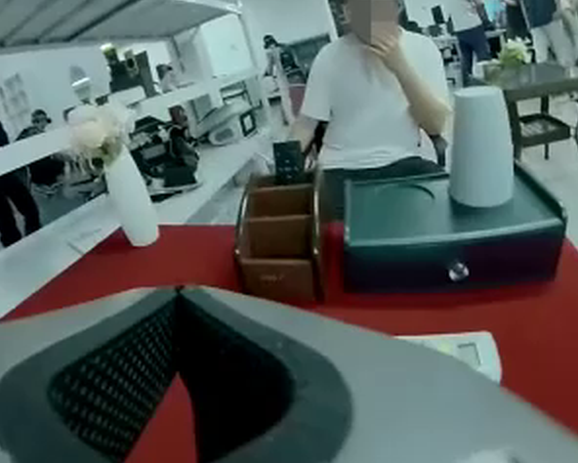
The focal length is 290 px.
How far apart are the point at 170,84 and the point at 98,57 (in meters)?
2.632

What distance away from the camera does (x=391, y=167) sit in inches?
42.56

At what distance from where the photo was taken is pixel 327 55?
1063 millimetres

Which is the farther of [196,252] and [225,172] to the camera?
[225,172]

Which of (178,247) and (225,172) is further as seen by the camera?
(225,172)

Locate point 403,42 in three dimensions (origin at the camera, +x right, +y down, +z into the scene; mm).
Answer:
(464, -645, 974)

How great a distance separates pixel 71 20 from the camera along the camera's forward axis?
73.1 cm

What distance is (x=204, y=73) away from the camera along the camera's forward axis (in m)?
1.857

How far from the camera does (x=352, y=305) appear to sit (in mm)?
367

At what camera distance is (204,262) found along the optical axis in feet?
1.586

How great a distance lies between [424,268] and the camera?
13.47 inches

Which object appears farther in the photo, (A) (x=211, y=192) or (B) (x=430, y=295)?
(A) (x=211, y=192)

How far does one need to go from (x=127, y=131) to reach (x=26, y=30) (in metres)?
0.862

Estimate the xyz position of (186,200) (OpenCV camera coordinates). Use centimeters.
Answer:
(-36.2, -10.3, 102.8)

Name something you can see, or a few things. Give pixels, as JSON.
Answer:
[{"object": "white remote", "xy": [454, 350]}]

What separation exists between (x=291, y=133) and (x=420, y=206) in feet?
3.023

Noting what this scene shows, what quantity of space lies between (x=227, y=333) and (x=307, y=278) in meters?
0.286

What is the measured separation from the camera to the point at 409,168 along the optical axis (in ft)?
3.388
